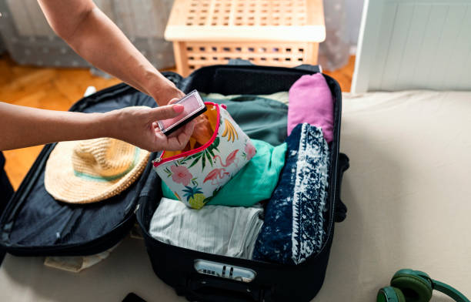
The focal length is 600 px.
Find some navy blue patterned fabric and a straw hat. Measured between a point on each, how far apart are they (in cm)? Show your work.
Navy blue patterned fabric: at (298, 202), depth ≈ 115.1 cm
Straw hat: at (92, 169), depth ≈ 137.0 cm
Difference across the image ≈ 45.2 cm
Depth difference = 137.0 - 115.1 = 21.9 cm
Distance = √(difference across the image² + depth difference²) = √(45.2² + 21.9²) = 50.2 cm
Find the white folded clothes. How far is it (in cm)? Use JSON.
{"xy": [208, 228], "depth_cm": 117.7}
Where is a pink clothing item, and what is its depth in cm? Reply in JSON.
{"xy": [312, 105], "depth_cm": 137.8}
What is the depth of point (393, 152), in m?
1.423
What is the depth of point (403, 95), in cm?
155.7
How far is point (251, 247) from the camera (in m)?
1.153
